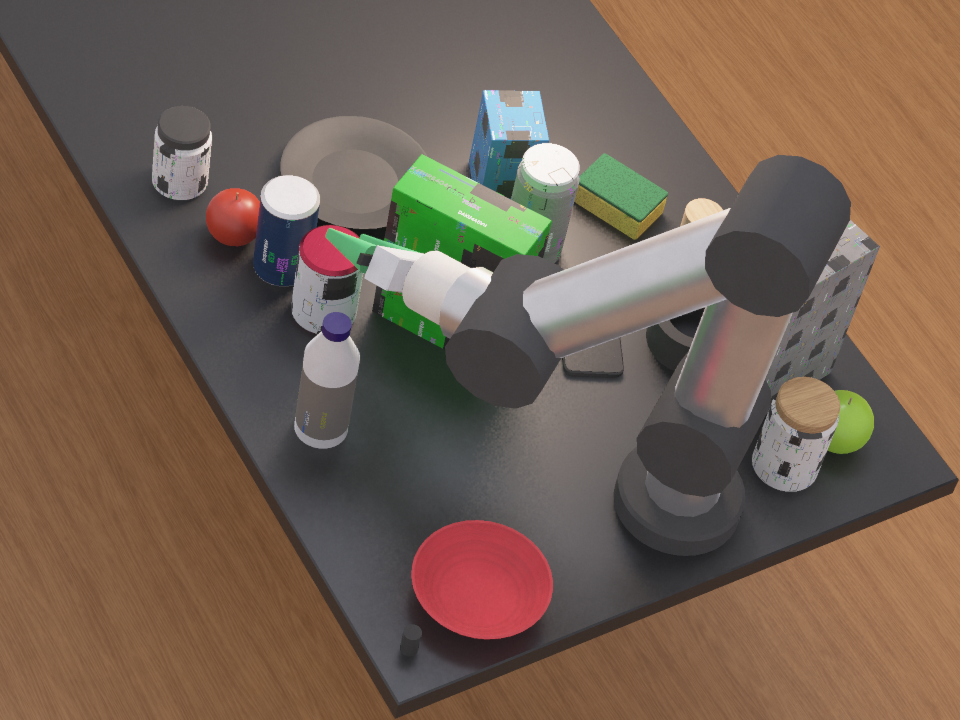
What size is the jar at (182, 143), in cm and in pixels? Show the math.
True span ≈ 10.9 cm
Edge pixels: (179, 199), (185, 106)
Span in pixels = √((185 − 179)² + (199 − 106)²) = 93 px
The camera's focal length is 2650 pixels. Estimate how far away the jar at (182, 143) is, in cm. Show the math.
Depth = focal length × true span ÷ span in pixels = 2650 × 10.9 ÷ 93 = 310.6 cm
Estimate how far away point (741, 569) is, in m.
2.857
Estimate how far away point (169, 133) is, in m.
2.995
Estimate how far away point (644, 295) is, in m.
2.572
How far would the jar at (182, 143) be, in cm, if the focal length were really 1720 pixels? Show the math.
Depth = focal length × true span ÷ span in pixels = 1720 × 10.9 ÷ 93 = 201.6 cm
